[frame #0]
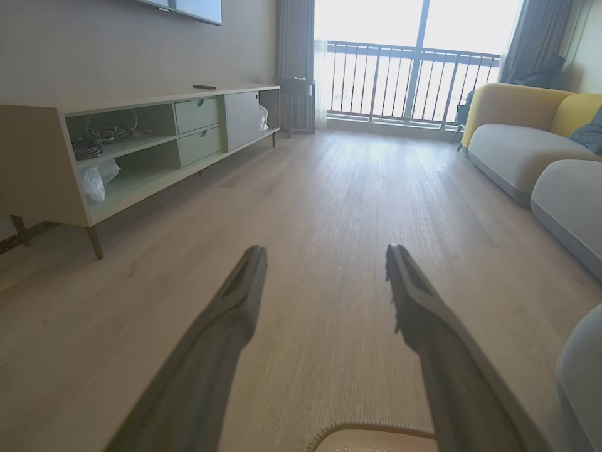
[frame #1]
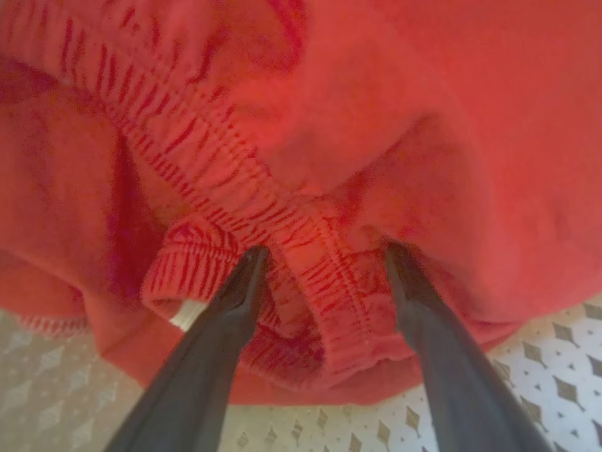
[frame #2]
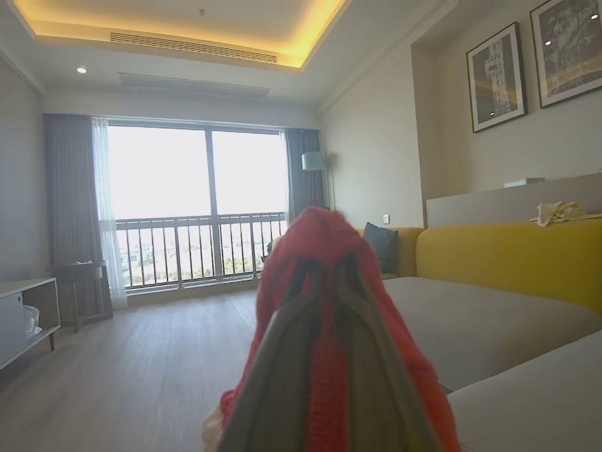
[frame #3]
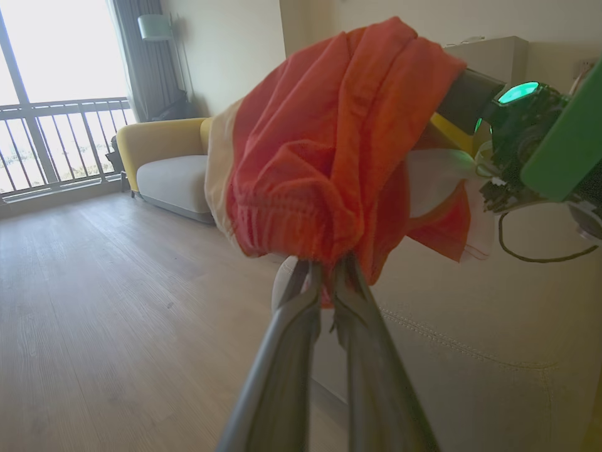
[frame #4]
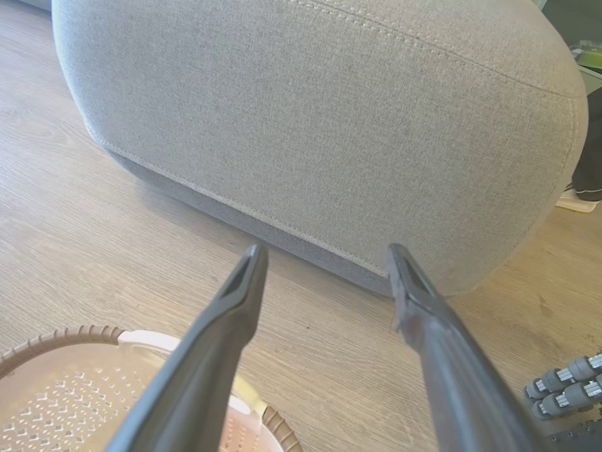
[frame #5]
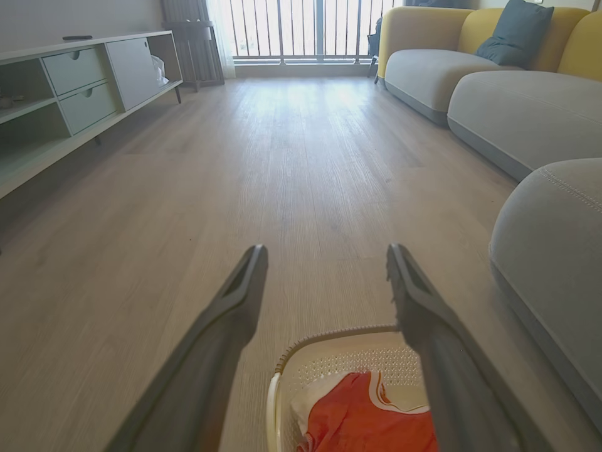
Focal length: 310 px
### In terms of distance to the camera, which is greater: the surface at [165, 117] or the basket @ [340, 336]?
The surface at [165, 117].

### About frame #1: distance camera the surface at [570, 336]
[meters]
Close to 0.1 meters.

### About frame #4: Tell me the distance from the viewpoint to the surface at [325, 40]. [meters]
Roughly 0.2 meters from the viewpoint.

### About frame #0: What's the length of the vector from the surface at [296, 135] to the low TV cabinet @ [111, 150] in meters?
Straight line: 2.2 meters.

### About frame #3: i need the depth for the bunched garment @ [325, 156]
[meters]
Its depth is about 0.1 meters.

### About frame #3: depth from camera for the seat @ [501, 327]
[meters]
0.4 meters or so.

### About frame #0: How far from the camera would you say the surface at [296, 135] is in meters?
Somewhere near 3.1 meters.

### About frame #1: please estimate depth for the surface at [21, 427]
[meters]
I'd estimate 0.2 meters.

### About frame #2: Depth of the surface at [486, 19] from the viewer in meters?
It's roughly 2.0 meters from the lens.

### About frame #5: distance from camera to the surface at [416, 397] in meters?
0.5 meters from the camera.

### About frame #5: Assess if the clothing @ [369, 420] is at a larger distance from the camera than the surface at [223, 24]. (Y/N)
N

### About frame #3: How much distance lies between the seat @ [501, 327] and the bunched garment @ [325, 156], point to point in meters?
The distance is about 0.4 meters.

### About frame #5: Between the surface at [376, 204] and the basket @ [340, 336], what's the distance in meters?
Somewhere around 0.7 meters.

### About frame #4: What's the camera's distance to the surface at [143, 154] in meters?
Looks like 0.4 meters.

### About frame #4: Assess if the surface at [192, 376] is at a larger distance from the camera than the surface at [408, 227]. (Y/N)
N

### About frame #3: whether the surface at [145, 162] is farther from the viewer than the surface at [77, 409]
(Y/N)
Y

